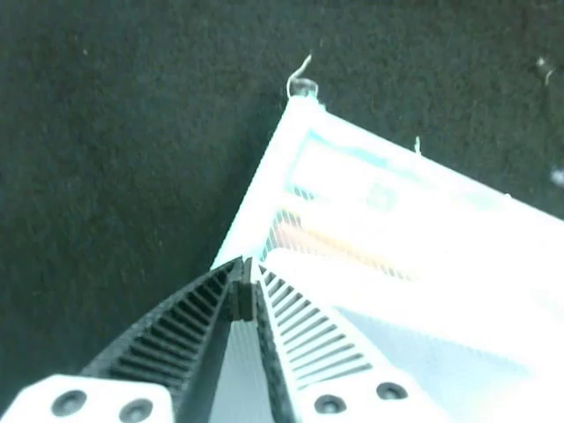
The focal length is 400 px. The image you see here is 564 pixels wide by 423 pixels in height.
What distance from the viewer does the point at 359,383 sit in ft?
0.25

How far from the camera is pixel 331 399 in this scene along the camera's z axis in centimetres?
7.5

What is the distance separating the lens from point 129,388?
2.94 inches

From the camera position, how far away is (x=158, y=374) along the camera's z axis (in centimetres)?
8.7

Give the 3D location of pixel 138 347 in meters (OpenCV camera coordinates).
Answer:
(-0.030, 0.032, 0.091)

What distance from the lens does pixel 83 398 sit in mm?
75

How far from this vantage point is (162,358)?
0.296ft

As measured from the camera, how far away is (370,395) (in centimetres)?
7.5

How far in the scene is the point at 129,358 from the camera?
88 mm

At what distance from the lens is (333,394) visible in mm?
74

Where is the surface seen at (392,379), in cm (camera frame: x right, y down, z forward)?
(2.3, 3.3, 7.8)
